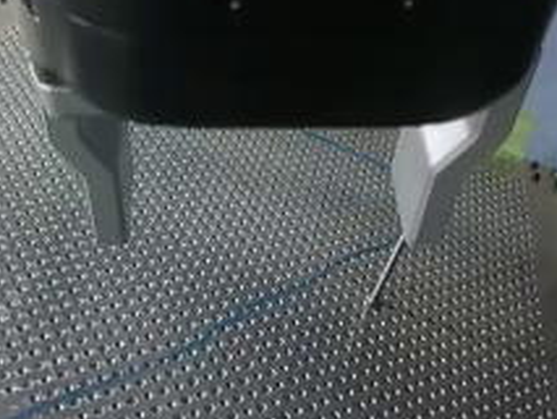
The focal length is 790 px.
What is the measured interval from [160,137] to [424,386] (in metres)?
0.41

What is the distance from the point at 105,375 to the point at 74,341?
4.3 cm

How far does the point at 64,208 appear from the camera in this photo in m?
0.78

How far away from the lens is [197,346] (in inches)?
27.11

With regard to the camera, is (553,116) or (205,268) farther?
(553,116)

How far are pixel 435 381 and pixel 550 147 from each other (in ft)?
2.18

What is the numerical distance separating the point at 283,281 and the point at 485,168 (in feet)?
1.35

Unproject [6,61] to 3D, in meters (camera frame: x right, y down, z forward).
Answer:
(-0.338, -0.184, 0.964)

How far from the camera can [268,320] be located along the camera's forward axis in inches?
29.08

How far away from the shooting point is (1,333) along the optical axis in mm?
638

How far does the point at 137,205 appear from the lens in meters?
0.82

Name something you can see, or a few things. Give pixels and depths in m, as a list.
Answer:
- slim post [383,276]: 0.773 m

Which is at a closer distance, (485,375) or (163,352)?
(163,352)

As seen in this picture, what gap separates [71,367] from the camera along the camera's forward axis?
632mm

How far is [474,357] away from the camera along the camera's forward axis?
780 mm

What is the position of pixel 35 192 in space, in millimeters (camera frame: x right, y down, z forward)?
(-246, -17, 787)

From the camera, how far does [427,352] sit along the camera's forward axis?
0.77 m
